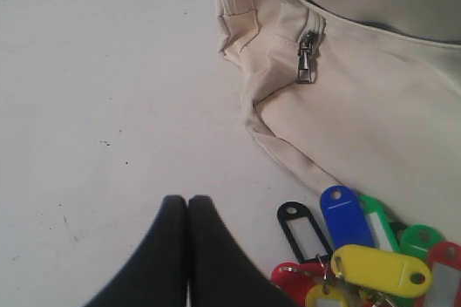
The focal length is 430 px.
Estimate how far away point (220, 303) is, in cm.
6.9
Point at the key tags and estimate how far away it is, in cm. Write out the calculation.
Position in the image: (374, 267)
Endpoints: (377, 291), (386, 250)
Apparent size = sqrt((386 - 377)**2 + (291 - 250)**2) = 42 px
Real size ~ 2.1 cm
Depth = focal length * real size / apparent size = 430 * 2.1 / 42 = 21.5 cm
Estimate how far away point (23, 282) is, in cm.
24.7
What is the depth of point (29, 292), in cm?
24.2
